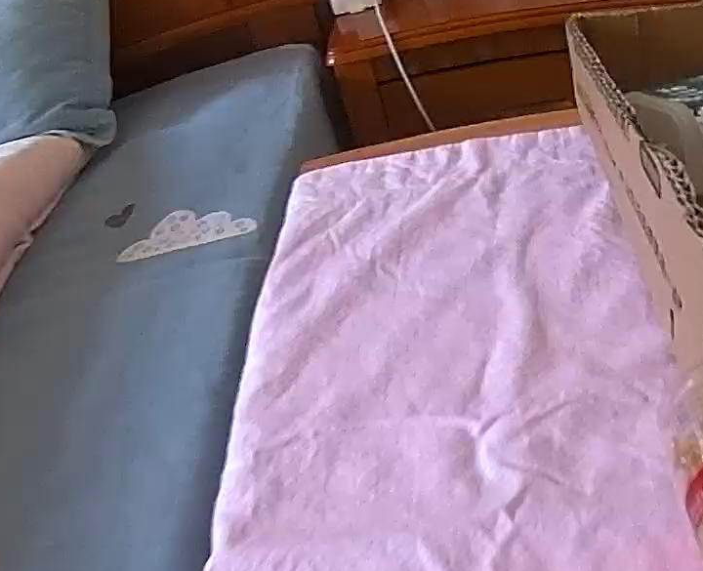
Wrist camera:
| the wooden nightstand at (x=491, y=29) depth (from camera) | 85.6 cm |
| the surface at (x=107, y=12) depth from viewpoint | 96.4 cm |
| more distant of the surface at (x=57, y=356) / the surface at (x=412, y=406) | the surface at (x=57, y=356) |
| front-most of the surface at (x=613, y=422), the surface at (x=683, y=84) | the surface at (x=613, y=422) |
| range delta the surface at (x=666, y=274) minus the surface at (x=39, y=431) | -23.7 cm |
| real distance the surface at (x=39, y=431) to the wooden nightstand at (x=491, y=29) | 68.1 cm |
